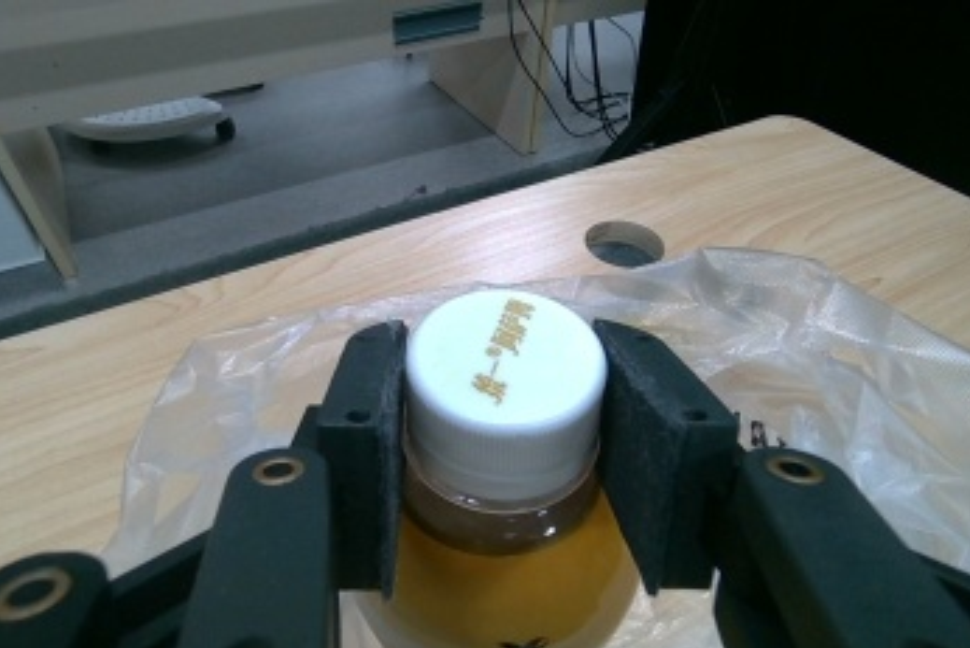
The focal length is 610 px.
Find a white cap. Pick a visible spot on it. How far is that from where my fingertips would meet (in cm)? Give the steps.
Where the fingertips would meet: pixel (487, 377), depth ≈ 11.4 cm
White cap: pixel (506, 366), depth ≈ 9.0 cm
Forward = object depth - fingertip depth = 9.0 - 11.4 = -2.4 cm
Right of the fingertips ≈ 0.1 cm
Down from the fingertips ≈ -0.3 cm
Straight-line distance = √(forward² + right² + down²) = √((-2.4)² + 0.1² + (-0.3)²) = 2.4 cm
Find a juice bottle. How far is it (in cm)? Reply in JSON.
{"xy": [520, 579], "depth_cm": 8.9}
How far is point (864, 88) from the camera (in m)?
1.18
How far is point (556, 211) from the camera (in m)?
0.41
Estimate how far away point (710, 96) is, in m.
1.33
